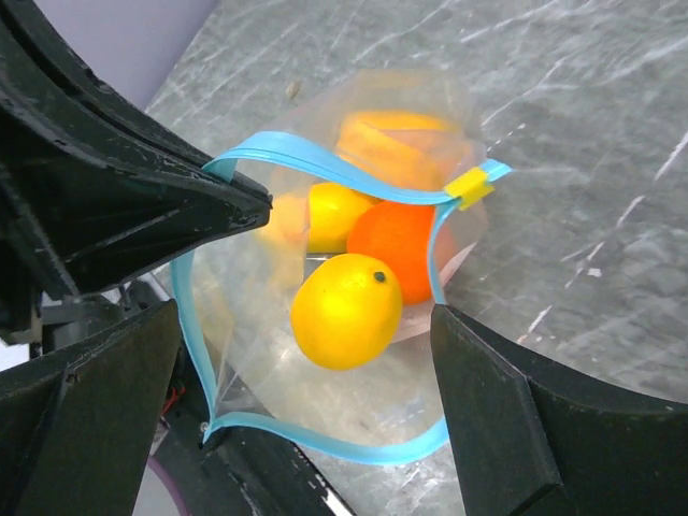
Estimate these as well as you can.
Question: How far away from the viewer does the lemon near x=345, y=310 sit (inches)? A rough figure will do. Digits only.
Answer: 10

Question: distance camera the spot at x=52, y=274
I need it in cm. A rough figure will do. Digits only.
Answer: 15

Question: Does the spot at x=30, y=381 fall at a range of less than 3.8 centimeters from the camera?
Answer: no

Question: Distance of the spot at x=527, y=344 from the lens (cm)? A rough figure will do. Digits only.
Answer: 34

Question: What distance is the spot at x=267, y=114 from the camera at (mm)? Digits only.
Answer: 488

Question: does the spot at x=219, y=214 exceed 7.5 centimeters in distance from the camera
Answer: yes

